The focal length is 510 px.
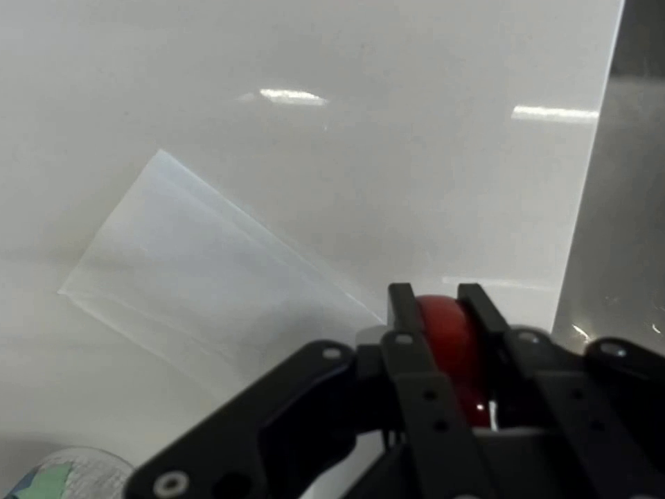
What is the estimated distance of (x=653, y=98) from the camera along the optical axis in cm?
35.9

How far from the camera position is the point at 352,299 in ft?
0.732

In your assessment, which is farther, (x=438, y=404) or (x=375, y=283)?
(x=375, y=283)

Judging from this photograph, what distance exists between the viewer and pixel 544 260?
0.217 m

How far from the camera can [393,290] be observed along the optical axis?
6.46 inches

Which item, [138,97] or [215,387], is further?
[215,387]

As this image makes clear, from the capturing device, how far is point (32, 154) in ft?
0.665

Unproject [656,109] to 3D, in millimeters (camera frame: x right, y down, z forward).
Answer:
(234, -101, 362)

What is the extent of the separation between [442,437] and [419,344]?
1.61 inches

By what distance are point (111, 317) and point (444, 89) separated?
17.0 centimetres

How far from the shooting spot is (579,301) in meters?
0.415

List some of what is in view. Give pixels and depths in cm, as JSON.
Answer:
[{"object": "napkin", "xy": [199, 257], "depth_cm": 21.7}, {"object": "red handle", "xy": [451, 333], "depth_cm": 14.2}]

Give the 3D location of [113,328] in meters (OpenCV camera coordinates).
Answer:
(-0.097, 0.035, 0.228)

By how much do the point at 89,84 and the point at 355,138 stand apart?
0.334ft

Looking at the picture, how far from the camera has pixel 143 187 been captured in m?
0.207

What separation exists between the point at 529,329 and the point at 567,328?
0.331 meters

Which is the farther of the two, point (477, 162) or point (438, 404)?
point (477, 162)

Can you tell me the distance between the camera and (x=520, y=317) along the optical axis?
0.227m
